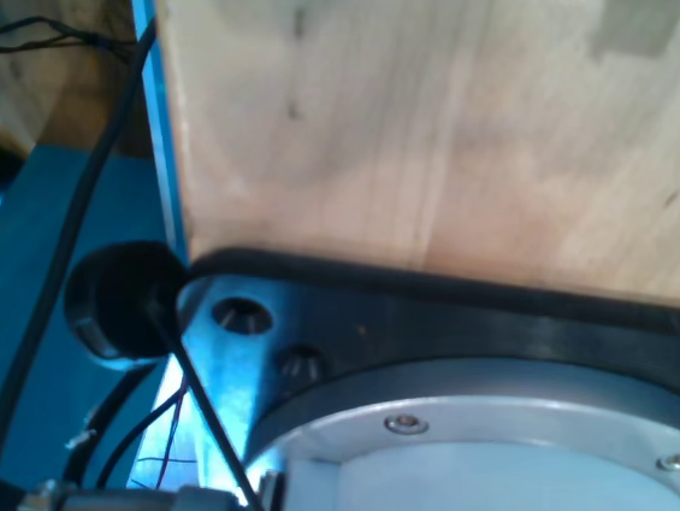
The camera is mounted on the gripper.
Query: If you measured from the camera, how much farther would the surface at <165, 358> be than the surface at <431, 250>?
Result: 0.9 inches
Query: camera-to-surface at <207, 322> minus camera-to-surface at <355, 16>?
Result: 1.8 inches
Query: Estimate the camera's range to the surface at <342, 301>.
Result: 5.3 inches
